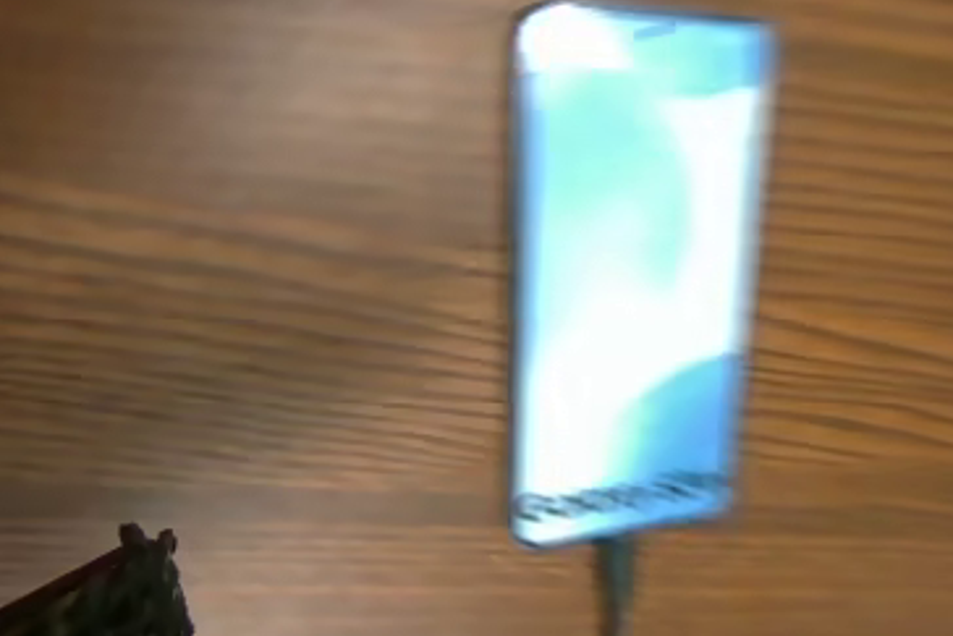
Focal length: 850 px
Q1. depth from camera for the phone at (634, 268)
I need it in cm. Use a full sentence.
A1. The phone at (634, 268) sits 24.9cm from the camera.

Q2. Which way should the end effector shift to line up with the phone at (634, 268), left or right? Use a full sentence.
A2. Compared with the jaws, the phone at (634, 268) is off to the right.

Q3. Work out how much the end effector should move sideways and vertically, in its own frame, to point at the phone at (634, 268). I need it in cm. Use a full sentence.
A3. The in-plane displacement from the gripper axis to the phone at (634, 268) amounts to 1.2cm right and 3.2cm down.

